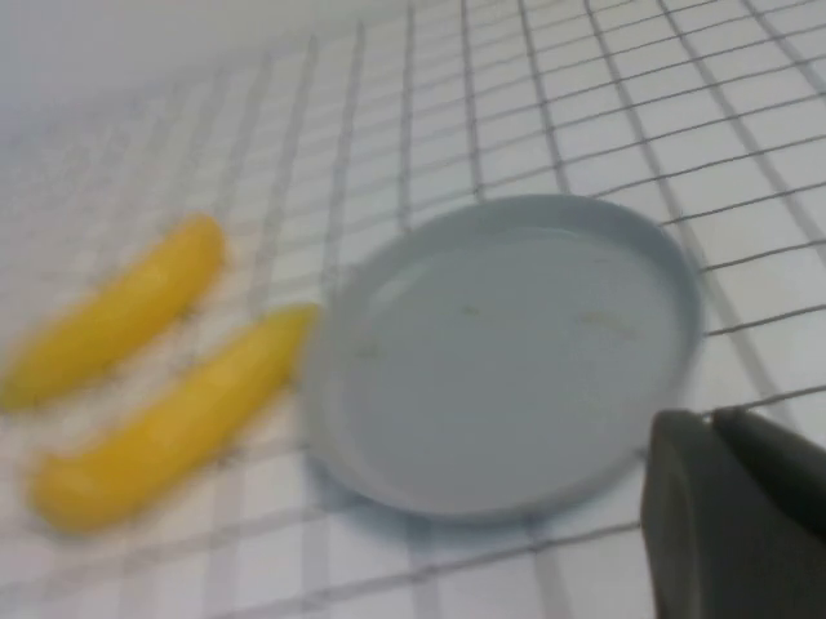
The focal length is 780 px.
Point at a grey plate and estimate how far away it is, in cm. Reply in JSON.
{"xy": [492, 366], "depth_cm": 36.0}
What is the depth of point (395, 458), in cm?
34.4
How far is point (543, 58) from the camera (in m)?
0.589
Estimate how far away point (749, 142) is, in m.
0.418
